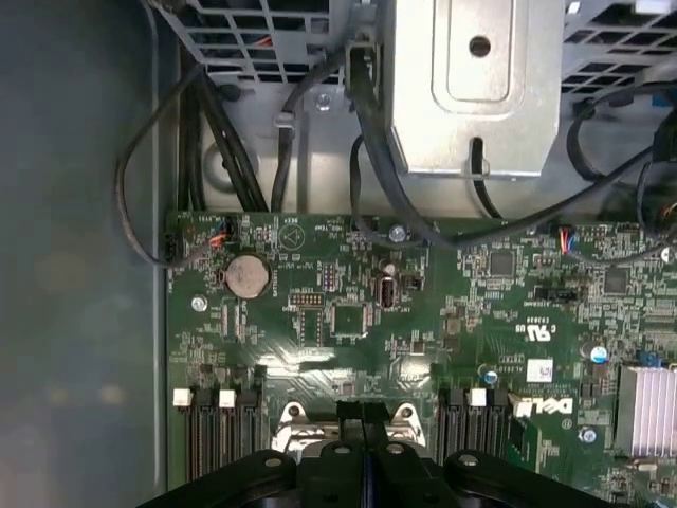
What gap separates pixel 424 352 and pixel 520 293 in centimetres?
5.6

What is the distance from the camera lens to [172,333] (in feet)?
0.67

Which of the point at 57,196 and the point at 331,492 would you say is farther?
the point at 57,196

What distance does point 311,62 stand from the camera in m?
0.18

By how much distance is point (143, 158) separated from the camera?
17.8cm

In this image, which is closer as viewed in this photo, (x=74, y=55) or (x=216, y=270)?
(x=74, y=55)

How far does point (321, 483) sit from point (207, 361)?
12.6 centimetres

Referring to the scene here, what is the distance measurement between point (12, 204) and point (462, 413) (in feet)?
0.65

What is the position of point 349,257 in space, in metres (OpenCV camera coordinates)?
(0.005, -0.001, 0.204)

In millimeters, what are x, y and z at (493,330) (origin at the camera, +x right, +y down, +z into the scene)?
(78, 36, 209)

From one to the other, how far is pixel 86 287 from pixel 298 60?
0.12 metres

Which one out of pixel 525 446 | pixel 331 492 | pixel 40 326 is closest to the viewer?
pixel 331 492

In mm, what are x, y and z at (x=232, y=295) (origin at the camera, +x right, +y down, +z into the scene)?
(-52, 18, 204)

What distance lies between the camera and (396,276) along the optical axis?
20.4 centimetres

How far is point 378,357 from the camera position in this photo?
20.8 centimetres

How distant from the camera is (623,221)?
0.22 meters

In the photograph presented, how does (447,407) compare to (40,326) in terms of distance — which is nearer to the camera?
(40,326)

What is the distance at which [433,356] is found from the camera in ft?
0.69

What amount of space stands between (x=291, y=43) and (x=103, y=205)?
0.09 meters

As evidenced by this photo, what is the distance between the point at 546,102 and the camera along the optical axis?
0.12 m

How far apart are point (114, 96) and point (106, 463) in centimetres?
13.7

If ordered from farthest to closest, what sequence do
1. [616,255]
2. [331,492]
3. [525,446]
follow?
[616,255], [525,446], [331,492]

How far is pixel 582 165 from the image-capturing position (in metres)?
0.19
